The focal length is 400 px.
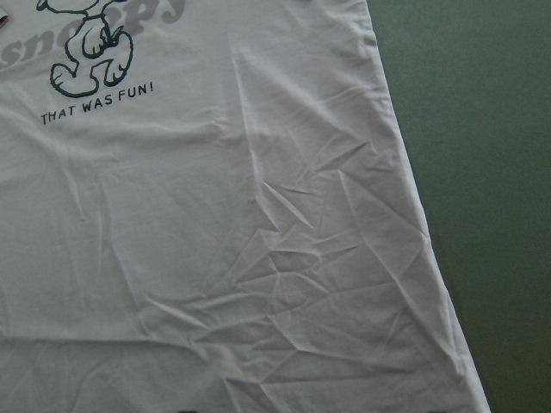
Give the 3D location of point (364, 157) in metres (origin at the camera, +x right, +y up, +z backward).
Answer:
(0.063, 0.034, -0.284)

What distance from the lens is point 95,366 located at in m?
0.283

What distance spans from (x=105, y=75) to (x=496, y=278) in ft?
1.155

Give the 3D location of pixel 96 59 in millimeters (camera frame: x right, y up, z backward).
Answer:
(-166, 135, -368)

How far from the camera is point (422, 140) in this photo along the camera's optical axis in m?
0.279

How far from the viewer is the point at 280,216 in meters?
0.286

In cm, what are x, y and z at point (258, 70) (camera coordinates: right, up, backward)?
(-1.5, 11.1, -32.6)

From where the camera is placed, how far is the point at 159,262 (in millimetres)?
296

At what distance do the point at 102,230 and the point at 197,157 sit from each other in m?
0.094

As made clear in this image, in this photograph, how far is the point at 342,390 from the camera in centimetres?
24.5

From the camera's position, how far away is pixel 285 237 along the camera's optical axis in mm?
281

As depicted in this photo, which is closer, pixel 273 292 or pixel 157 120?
pixel 273 292

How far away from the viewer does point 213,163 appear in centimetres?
31.1

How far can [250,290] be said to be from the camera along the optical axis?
0.903ft

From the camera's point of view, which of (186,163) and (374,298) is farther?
(186,163)

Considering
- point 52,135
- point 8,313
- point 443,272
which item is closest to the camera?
point 443,272

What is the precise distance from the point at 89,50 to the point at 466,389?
40.6 cm

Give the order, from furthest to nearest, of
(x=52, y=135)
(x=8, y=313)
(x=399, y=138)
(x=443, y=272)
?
(x=52, y=135) → (x=8, y=313) → (x=399, y=138) → (x=443, y=272)

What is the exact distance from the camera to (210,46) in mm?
344

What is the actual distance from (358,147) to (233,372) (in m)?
0.177

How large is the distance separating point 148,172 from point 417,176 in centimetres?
20.6

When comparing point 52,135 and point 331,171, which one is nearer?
point 331,171

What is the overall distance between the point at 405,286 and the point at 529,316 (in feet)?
0.236
